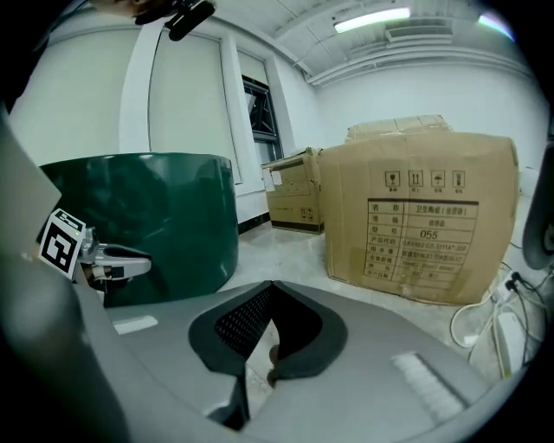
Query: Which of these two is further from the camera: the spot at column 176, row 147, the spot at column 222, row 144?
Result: The spot at column 222, row 144
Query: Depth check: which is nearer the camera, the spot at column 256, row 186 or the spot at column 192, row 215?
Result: The spot at column 192, row 215
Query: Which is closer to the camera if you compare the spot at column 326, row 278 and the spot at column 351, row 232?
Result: The spot at column 351, row 232
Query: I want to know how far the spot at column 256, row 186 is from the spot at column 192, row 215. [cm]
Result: 90.8 cm
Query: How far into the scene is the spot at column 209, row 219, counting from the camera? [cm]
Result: 41.2 cm
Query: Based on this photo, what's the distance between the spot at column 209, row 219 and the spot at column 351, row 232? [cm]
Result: 44.0 cm
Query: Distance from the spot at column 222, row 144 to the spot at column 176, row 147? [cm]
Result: 43.4 cm
